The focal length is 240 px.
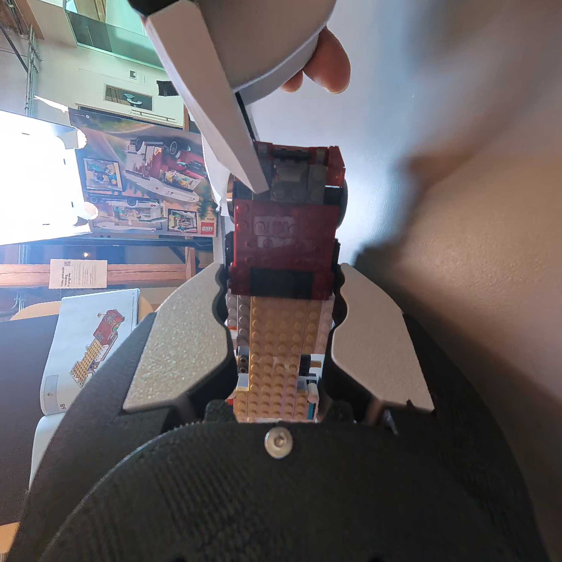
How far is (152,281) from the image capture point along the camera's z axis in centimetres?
250.1

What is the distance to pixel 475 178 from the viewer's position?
0.081 m

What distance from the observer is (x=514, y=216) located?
0.237ft

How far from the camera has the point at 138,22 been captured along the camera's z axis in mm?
4067

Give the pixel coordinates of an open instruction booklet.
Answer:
[91,343]

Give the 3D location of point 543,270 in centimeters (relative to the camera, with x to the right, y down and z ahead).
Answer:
(7.4, -0.3, 6.7)

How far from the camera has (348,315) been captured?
9.0 cm

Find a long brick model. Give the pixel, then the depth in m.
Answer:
[286,237], 0.113 m

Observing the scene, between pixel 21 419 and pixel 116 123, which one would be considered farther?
pixel 116 123

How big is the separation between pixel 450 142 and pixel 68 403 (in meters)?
0.529

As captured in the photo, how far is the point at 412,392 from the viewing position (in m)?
0.064

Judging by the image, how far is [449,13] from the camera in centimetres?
8.7

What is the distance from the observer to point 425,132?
97 millimetres

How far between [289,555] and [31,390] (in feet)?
1.728

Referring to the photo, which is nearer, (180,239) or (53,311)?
(53,311)

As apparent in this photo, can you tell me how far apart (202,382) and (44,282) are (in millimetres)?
3060

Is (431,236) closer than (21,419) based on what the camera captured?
Yes

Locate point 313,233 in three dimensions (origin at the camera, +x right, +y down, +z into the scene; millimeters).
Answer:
(16, -23, 112)

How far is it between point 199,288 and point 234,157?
55 mm
